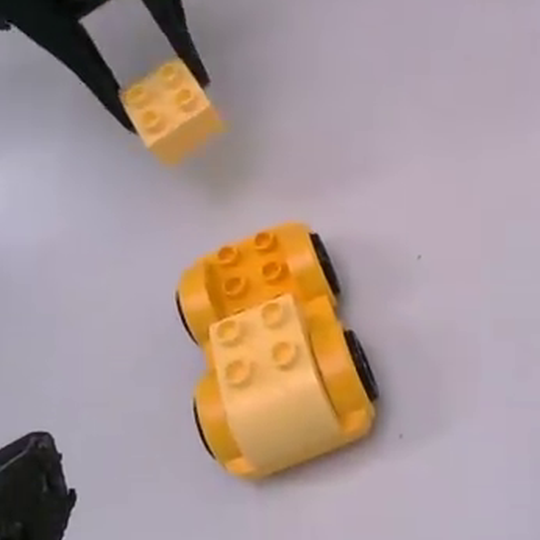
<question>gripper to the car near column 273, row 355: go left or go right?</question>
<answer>Left</answer>
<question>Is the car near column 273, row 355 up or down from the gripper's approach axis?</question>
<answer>Down</answer>
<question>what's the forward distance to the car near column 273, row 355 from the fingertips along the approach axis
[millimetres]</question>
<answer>93 mm</answer>
